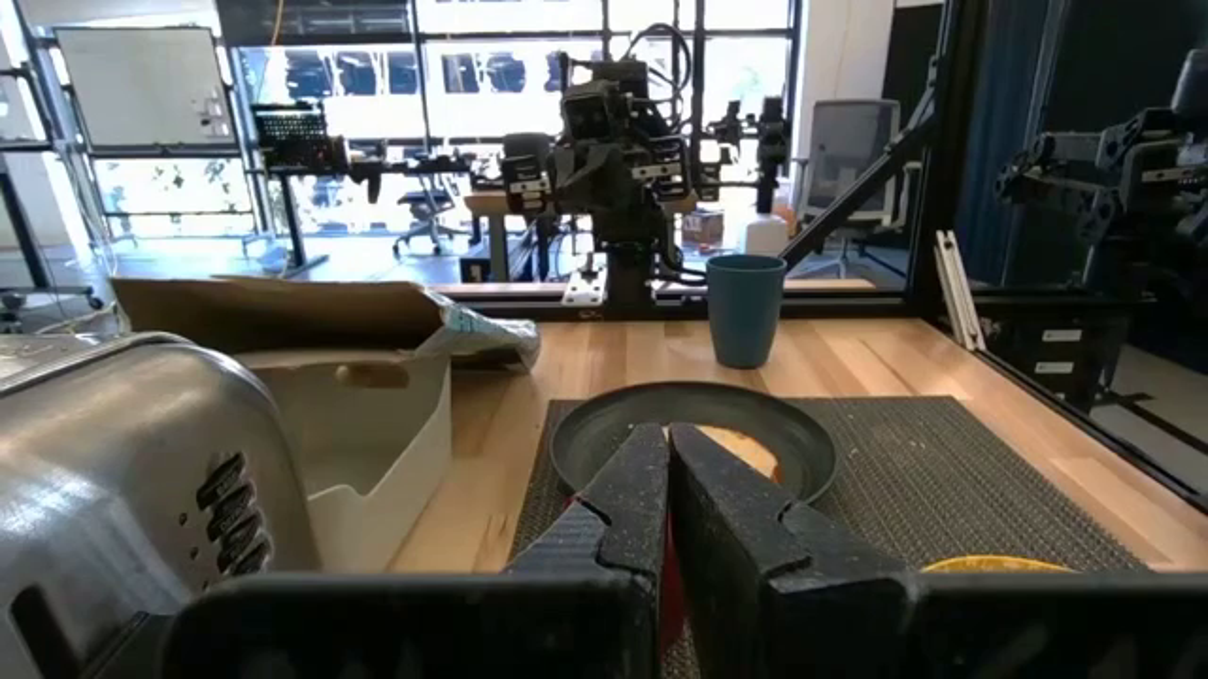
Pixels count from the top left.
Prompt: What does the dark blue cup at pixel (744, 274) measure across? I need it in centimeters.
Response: 6.8 centimeters

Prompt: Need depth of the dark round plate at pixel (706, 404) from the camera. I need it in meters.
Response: 0.504 meters

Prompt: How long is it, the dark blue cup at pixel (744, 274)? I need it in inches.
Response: 4.6 inches

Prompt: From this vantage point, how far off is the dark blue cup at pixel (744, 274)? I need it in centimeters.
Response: 57.6 centimeters

